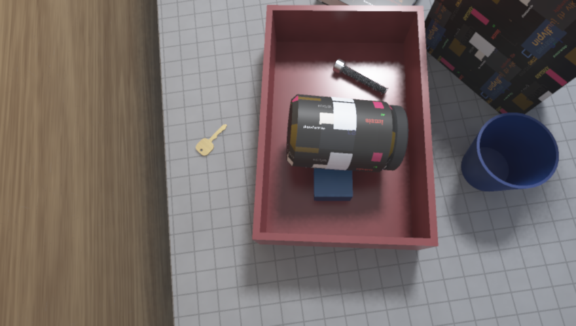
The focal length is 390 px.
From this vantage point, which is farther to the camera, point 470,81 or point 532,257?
point 470,81

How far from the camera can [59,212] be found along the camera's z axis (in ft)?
1.791

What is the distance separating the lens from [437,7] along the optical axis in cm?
48.9

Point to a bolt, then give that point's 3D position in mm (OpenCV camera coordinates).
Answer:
(358, 76), at (97, -119, 543)

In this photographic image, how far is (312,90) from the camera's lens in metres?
0.554

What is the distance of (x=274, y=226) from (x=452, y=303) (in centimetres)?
23.4

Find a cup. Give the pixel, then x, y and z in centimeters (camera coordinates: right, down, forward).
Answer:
(511,154), at (28.5, -1.1, 50.3)

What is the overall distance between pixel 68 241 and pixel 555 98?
70.7cm

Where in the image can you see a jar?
(346,134)

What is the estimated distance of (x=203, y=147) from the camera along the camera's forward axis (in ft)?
1.763

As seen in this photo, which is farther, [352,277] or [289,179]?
[289,179]

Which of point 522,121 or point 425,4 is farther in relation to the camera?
point 425,4

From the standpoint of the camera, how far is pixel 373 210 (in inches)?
19.88

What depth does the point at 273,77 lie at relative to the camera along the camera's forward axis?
1.791 feet

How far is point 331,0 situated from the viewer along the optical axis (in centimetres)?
58.0

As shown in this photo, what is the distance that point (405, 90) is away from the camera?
548 millimetres

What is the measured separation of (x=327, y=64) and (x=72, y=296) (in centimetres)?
48.4

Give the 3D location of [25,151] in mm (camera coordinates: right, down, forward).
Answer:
(-329, -14, 493)

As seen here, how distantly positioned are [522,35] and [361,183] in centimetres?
24.4

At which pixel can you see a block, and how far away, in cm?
(332, 185), 48.5 cm

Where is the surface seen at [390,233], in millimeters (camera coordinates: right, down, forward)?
(129, 89, 496)
